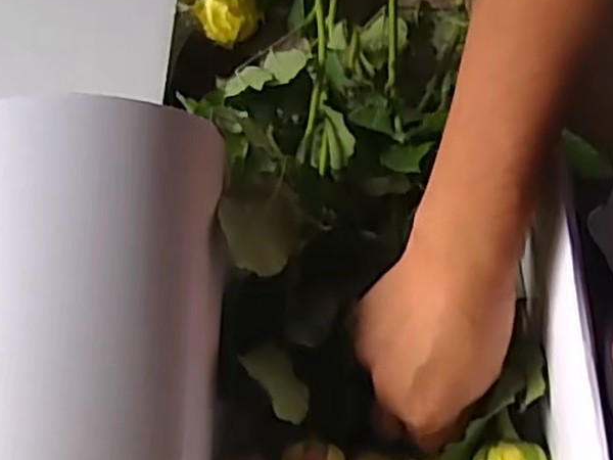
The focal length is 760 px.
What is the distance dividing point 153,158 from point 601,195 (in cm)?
30.1

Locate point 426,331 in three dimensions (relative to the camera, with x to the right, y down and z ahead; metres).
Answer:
(0.052, 0.044, 0.335)

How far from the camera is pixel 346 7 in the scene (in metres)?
0.620

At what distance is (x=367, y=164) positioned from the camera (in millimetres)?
435

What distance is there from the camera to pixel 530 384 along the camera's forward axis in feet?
1.148

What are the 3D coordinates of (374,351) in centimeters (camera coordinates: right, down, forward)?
(3.1, 5.5, 35.3)

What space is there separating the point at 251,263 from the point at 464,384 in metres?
0.106

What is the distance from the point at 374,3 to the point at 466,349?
38.0 centimetres

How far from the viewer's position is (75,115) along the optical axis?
1.090ft

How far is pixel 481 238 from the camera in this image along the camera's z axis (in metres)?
0.323

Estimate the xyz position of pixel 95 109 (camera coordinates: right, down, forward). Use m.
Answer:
(-0.094, -0.054, 0.334)

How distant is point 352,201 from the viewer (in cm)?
43.5

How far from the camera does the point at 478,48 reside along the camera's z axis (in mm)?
328

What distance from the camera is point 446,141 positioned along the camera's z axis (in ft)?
1.096

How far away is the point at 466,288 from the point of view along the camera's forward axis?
0.327 m
